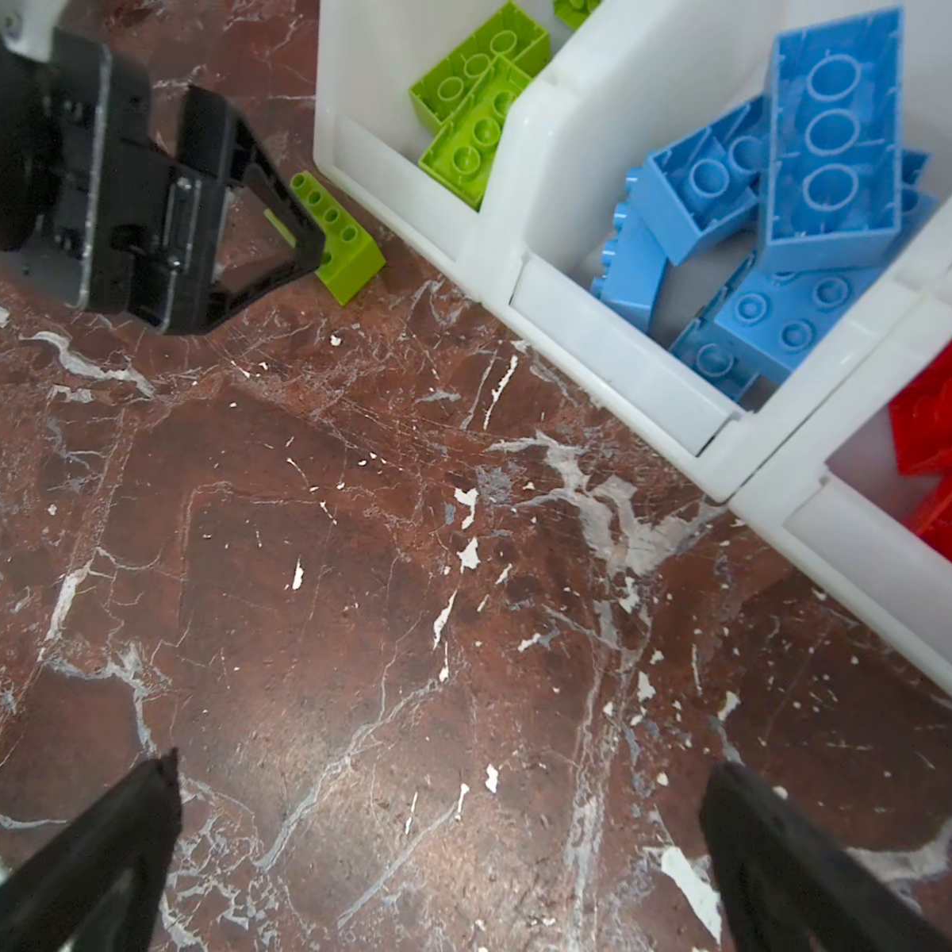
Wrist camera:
The approach-axis offset between the TCP and the lime green lego at 513,41 is 26.1 cm.
The forward offset of the green brick at 461,156 from the gripper's fingertips along the approach axis is 21.8 cm.
Aligning the claw with the green brick at 461,156 in the gripper's own frame takes 1.6 cm right and 10.1 cm up.
Aligning the TCP with the lime green lego at 513,41 requires a shift to the right.
In the end effector frame, the vertical misalignment between the approach axis and the lime green lego at 513,41 is 14.9 cm up.
